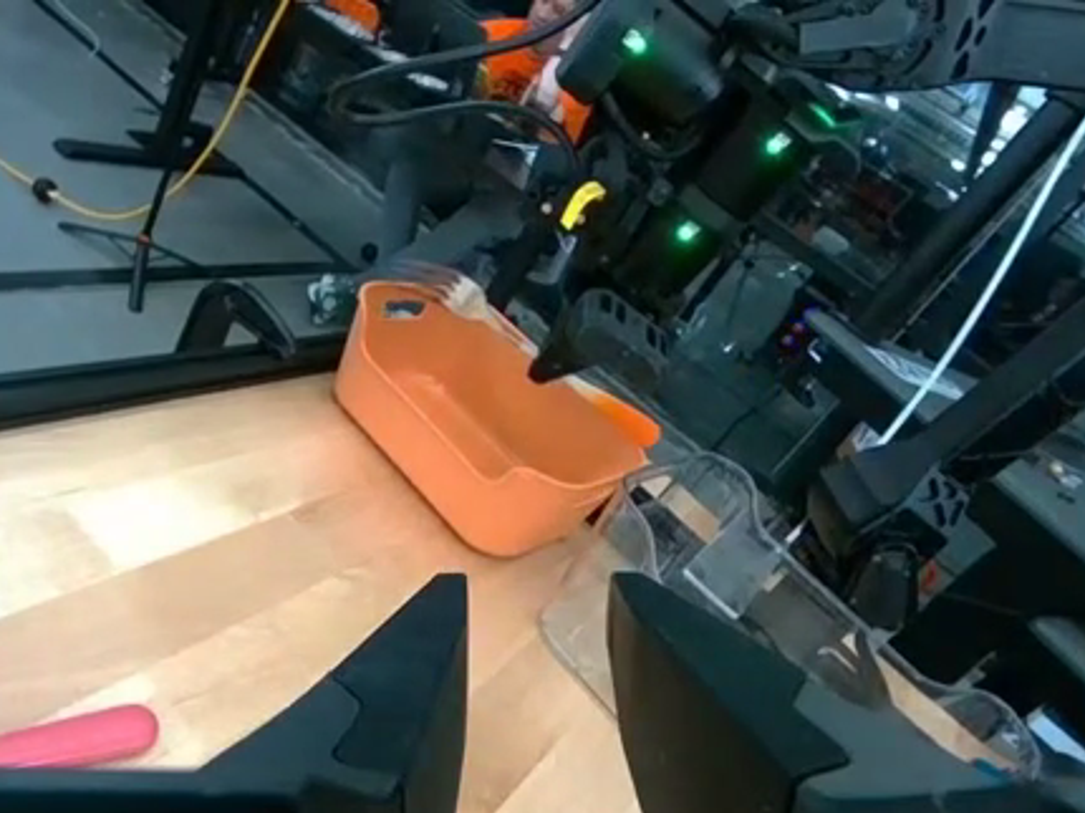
Q: What depth does the camera see the pink handle at? Answer in a sentence.
A: The camera is 299 millimeters from the pink handle.
Q: How long is the orange bin in reality? Tell me briefly.
A: About 211 millimeters, I think.
